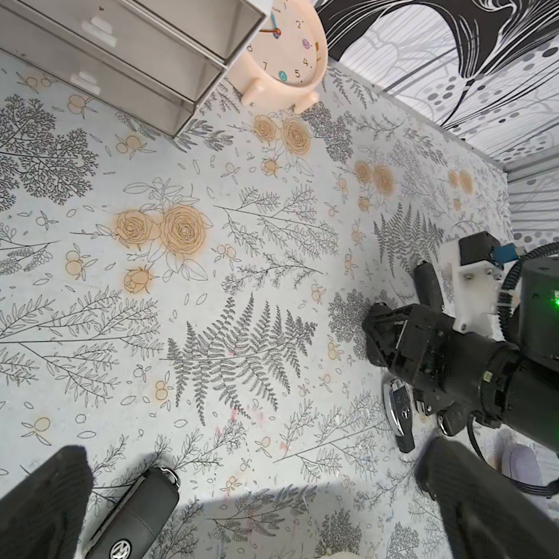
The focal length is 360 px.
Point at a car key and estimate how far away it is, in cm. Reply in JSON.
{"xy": [127, 534], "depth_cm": 23.4}
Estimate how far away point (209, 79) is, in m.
0.246
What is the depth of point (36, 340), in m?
0.237
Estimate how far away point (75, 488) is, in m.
0.089
